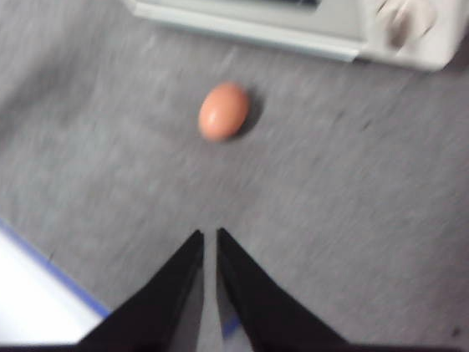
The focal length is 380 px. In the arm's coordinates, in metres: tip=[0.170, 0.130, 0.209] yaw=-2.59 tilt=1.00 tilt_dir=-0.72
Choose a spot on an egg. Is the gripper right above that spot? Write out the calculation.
Egg: at (224, 107)
Going straight down, the gripper lands at: (316, 322)
Error right in the picture: about -0.050 m
Error up in the picture: about 0.180 m
Picture right, in the arm's axes = (cos(yaw), sin(yaw)) = (cos(-2.59), sin(-2.59)) = (-0.852, -0.524)
Picture up, in the arm's axes = (-sin(yaw), cos(yaw)) = (0.524, -0.852)
Move = error right * picture right + error up * picture up = -0.050 * (-0.852, -0.524) + 0.180 * (0.524, -0.852) = (0.137, -0.127) m
New position = tip + move = (0.170, 0.130) + (0.137, -0.127) = (0.307, 0.003) m
Length of the move = sqrt(0.137^2 + (-0.127)^2) = 0.187 m
Lined up (within 0.02 m)? 0.187 >= 0.02, so no
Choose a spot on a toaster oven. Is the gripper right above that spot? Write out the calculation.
Toaster oven: at (394, 7)
Going straight down, the gripper lands at: (316, 322)
Error right in the picture: about 0.097 m
Error up in the picture: about 0.188 m
Picture right, in the arm's axes = (cos(yaw), sin(yaw)) = (cos(-2.59), sin(-2.59)) = (-0.852, -0.524)
Picture up, in the arm's axes = (-sin(yaw), cos(yaw)) = (0.524, -0.852)
Move = error right * picture right + error up * picture up = 0.097 * (-0.852, -0.524) + 0.188 * (0.524, -0.852) = (0.016, -0.211) m
New position = tip + move = (0.170, 0.130) + (0.016, -0.211) = (0.186, -0.081) m
Length of the move = sqrt(0.016^2 + (-0.211)^2) = 0.212 m
Lined up (within 0.02 m)? 0.212 >= 0.02, so no
